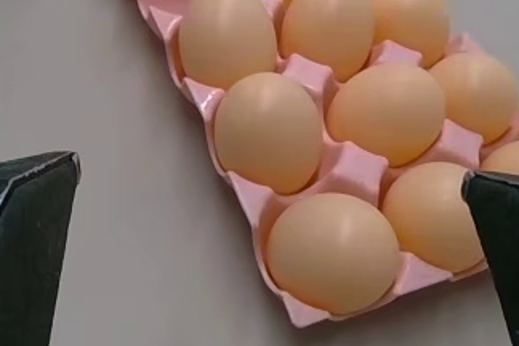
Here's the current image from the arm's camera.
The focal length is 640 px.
Does the egg seen at (332, 247) fit in 1.8 cm of space side to side?
No.
Need depth of the egg seen at (332, 247) from the camera. [centimetres] Roughly is fine. Leave out the unit.
19
